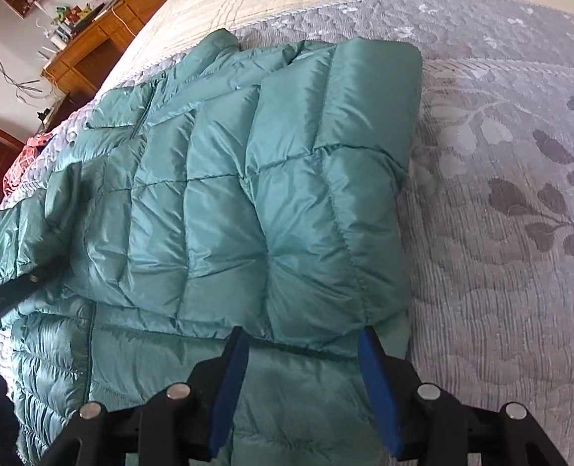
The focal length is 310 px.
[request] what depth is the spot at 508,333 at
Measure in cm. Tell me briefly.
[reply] The spot at 508,333 sits 11.4 cm from the camera.
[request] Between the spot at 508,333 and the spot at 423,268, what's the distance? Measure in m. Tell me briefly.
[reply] Straight-line distance, the spot at 508,333 to the spot at 423,268: 0.057 m.
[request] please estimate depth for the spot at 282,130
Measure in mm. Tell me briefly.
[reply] Relative to the camera, the spot at 282,130 sits at a depth of 145 mm.
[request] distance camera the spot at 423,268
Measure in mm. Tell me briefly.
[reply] The camera is separated from the spot at 423,268 by 143 mm.
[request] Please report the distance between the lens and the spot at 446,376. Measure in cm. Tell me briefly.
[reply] The spot at 446,376 lies at roughly 11.8 cm from the camera.
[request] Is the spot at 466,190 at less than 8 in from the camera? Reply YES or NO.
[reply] YES
